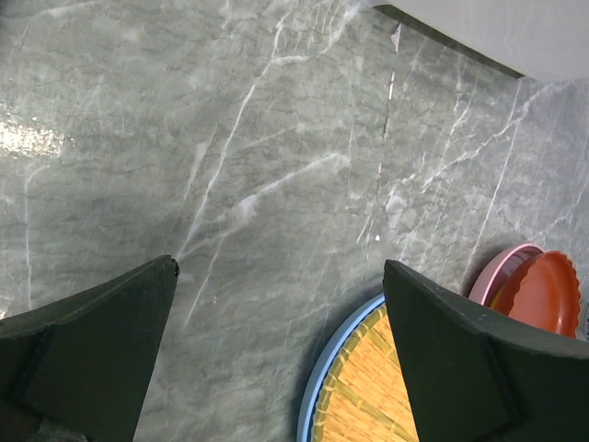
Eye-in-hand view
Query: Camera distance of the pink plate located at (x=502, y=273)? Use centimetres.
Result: Roughly 36 cm
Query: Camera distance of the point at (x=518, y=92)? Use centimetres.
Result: Roughly 41 cm
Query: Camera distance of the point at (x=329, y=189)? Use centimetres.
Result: Roughly 26 cm
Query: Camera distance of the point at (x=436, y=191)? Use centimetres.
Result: Roughly 33 cm
